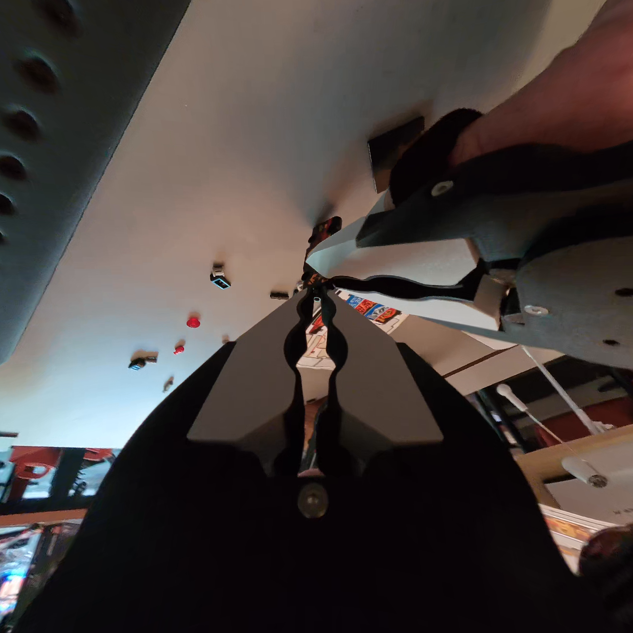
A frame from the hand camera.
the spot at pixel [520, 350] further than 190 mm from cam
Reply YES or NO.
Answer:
YES
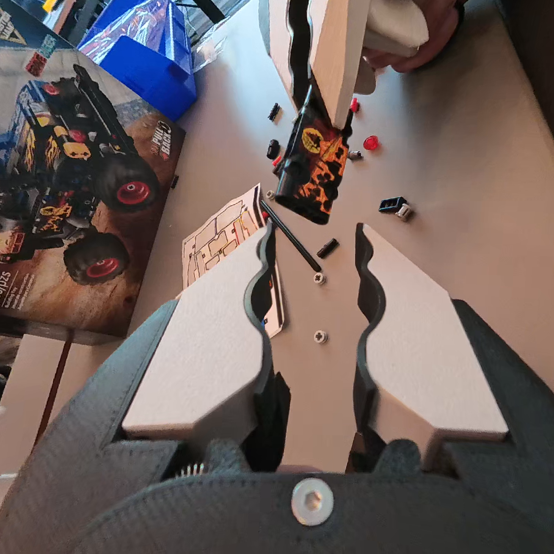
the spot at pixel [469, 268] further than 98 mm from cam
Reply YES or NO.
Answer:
YES
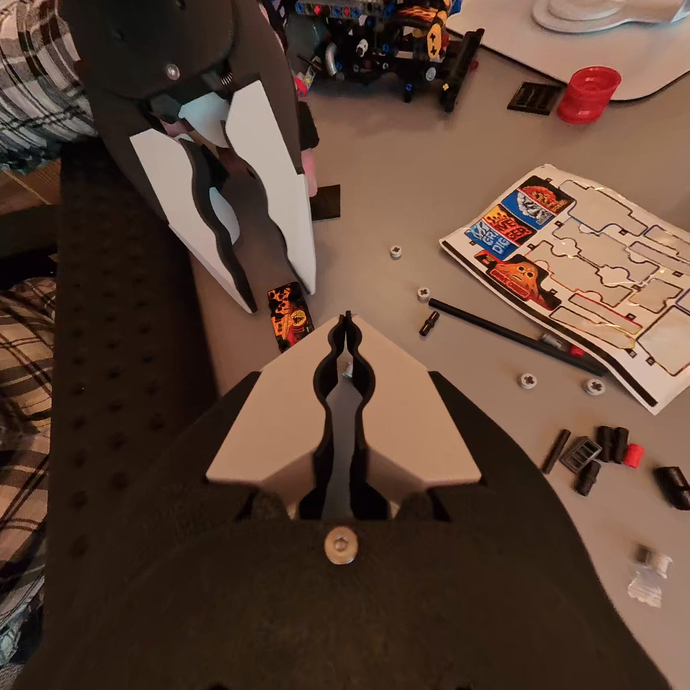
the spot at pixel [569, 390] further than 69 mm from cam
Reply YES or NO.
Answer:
YES
